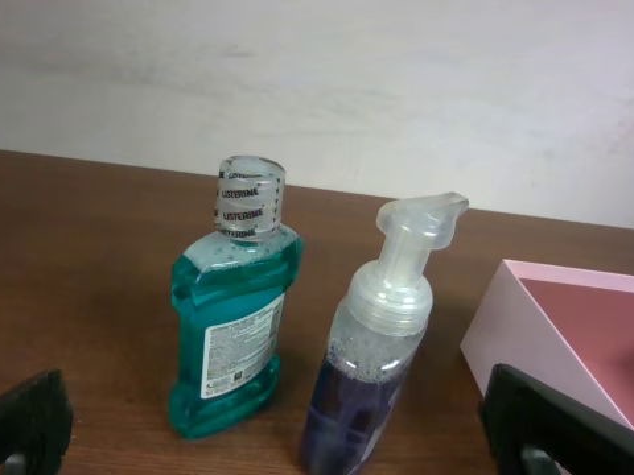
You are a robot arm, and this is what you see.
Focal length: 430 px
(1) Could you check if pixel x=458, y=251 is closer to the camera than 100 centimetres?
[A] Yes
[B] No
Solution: [A]
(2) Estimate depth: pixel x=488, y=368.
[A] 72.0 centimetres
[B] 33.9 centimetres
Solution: [B]
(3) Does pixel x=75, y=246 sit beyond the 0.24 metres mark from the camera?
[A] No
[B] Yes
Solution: [B]
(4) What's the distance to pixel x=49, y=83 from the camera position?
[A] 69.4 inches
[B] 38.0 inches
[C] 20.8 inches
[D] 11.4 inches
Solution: [C]
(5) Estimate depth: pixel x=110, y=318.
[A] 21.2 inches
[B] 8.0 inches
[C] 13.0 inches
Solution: [C]
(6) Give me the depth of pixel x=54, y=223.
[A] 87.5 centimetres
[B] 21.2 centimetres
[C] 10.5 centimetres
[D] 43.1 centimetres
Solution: [D]
